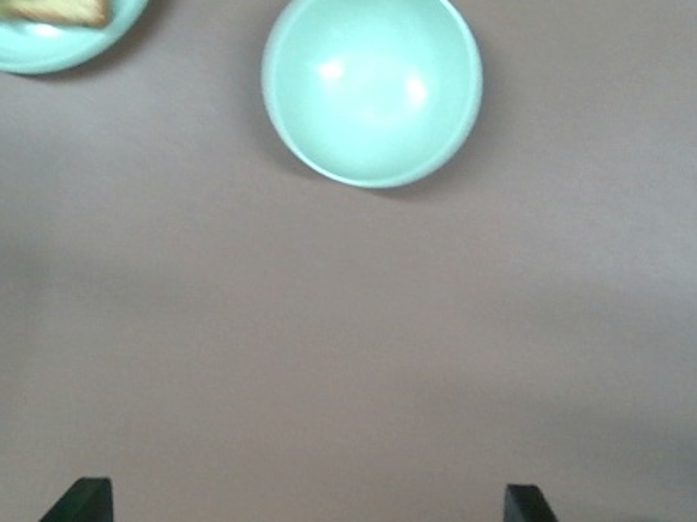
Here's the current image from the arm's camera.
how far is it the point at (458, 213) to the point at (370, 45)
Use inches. 5 inches.
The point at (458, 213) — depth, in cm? 48 centimeters.
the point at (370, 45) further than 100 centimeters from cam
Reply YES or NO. NO.
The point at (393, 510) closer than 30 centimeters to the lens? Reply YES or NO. NO.
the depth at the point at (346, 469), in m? 0.51 meters.
